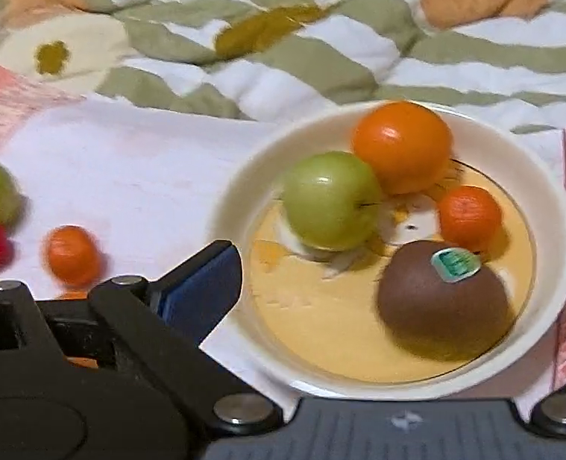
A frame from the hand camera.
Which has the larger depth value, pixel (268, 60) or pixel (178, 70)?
Pixel (178, 70), it's more distant.
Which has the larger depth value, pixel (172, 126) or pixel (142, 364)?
Pixel (172, 126), it's more distant.
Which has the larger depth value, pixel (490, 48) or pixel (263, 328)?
Pixel (490, 48), it's more distant.
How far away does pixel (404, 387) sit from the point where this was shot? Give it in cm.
Around 23.3cm.
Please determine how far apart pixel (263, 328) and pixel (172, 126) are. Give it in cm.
Around 21.2cm.
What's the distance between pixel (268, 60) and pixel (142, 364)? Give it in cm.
They're about 65.4cm apart.
